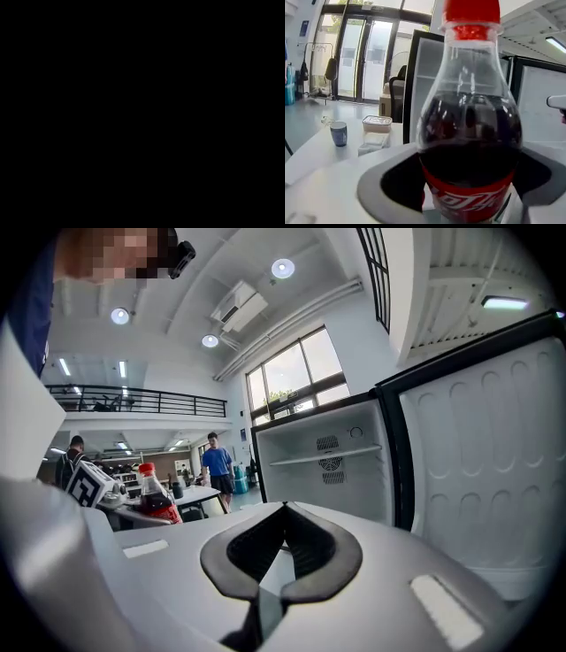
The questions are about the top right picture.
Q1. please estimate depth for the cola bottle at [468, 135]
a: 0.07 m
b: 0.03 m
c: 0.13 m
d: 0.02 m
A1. a: 0.07 m

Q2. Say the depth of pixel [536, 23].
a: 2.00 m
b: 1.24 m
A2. b: 1.24 m

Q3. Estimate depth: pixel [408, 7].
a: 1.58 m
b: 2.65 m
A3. b: 2.65 m

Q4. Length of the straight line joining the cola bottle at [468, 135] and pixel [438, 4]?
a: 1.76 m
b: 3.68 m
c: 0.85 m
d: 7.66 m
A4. b: 3.68 m

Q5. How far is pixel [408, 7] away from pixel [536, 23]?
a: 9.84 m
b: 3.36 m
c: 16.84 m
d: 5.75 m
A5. b: 3.36 m

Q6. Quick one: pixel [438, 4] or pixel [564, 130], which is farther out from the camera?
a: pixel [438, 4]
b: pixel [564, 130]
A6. a: pixel [438, 4]

